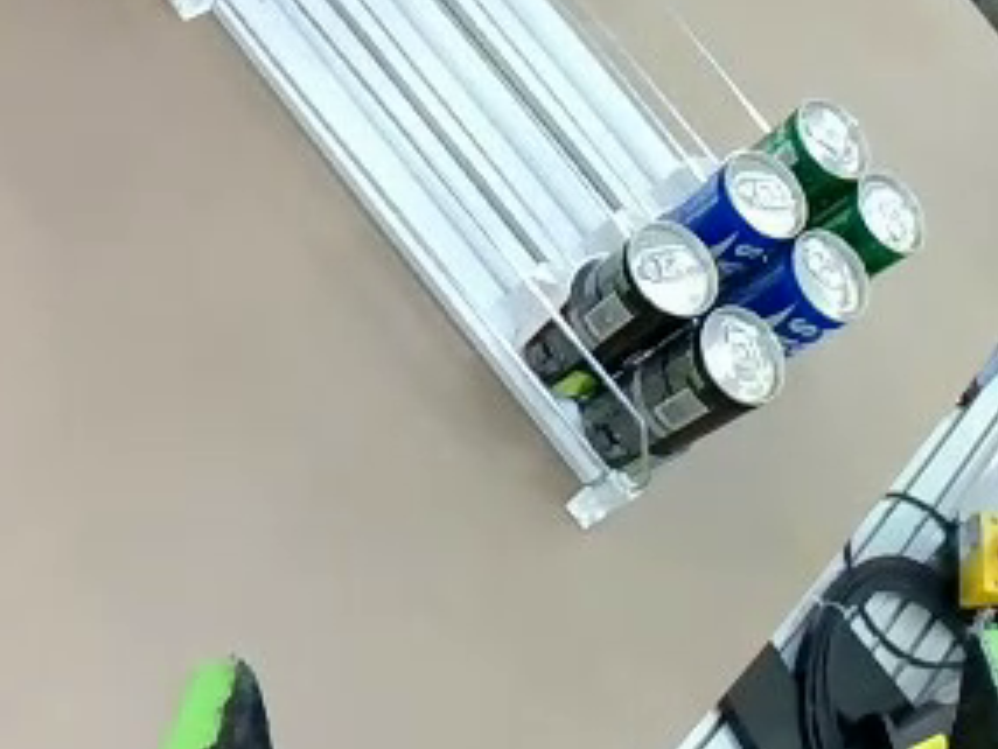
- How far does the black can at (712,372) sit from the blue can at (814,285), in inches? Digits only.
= 3.1
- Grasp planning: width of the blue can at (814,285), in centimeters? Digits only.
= 5.9
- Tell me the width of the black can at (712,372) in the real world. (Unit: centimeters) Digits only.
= 4.9
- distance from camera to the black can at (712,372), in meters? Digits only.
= 0.601
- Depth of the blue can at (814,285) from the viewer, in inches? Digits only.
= 24.9
